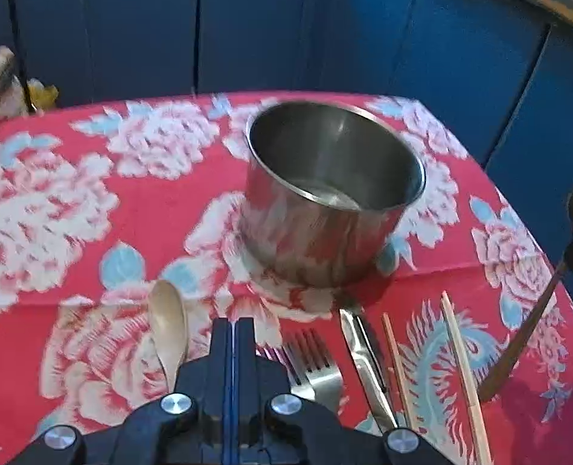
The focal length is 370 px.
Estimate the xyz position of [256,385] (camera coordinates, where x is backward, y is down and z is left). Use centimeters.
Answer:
(-9.4, 4.1, 0.7)

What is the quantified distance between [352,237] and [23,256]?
0.23m

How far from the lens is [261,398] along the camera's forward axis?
0.09 metres

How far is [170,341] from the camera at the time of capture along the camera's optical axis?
20.7cm

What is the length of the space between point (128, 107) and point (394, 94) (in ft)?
2.54

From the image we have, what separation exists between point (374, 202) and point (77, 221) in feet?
0.78

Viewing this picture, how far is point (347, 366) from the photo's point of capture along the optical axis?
223 mm

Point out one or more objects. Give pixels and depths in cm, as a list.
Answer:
- pale wooden spoon (169, 326): 21.3 cm
- knife (365, 362): 22.2 cm
- red flowered tablecloth (45, 218): 25.0 cm
- pot (317, 242): 22.2 cm

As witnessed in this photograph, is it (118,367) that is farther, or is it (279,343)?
(279,343)

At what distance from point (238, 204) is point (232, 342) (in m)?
0.19

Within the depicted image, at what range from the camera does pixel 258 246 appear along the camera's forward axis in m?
0.25

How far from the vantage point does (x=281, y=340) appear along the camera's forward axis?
0.741 feet

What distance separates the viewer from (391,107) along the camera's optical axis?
0.48m

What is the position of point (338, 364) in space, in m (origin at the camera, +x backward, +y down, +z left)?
(-0.223, 0.082, -0.034)

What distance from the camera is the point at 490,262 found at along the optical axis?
1.032 ft

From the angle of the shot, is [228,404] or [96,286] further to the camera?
[96,286]

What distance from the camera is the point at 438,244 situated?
1.032ft
